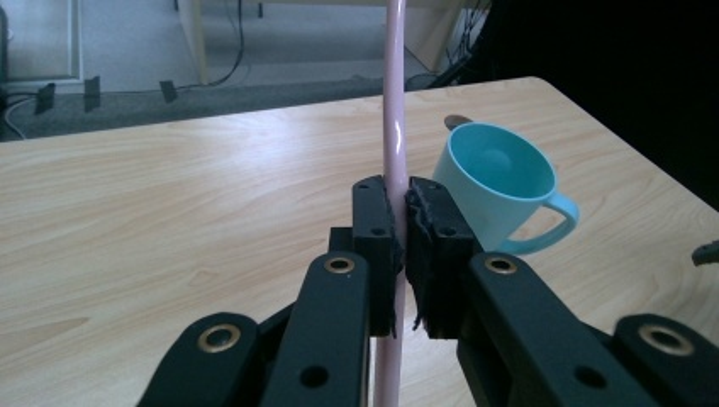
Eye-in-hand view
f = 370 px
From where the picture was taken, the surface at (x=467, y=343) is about 7.7 cm away.
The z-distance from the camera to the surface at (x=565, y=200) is 28.4 cm.
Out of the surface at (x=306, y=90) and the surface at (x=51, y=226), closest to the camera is the surface at (x=51, y=226).
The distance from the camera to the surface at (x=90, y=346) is 22.9 cm.
